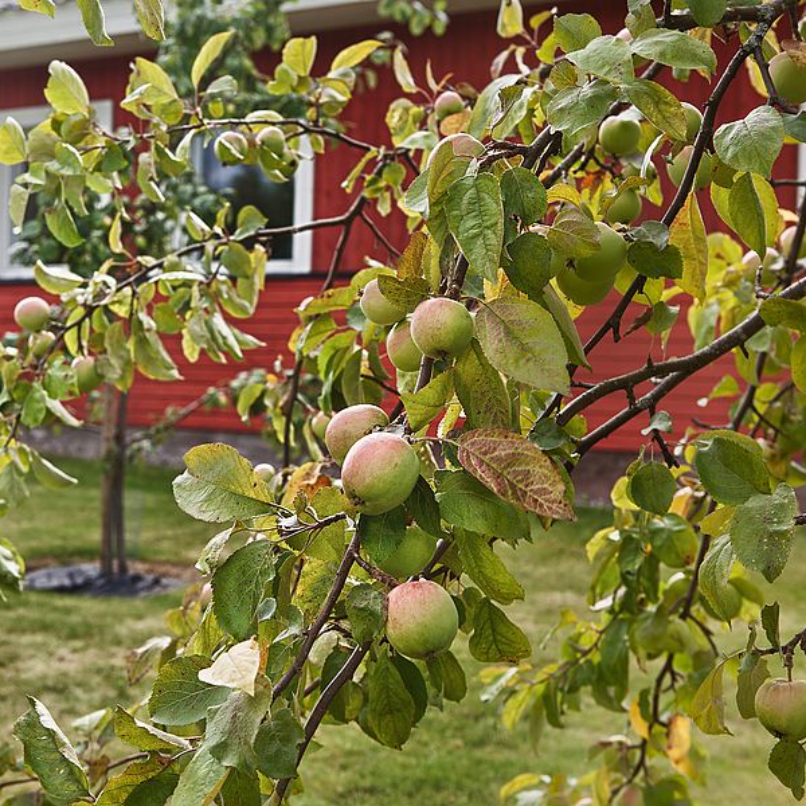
The breadth of the green apple at pixel (379, 472) is about 0.07 m.
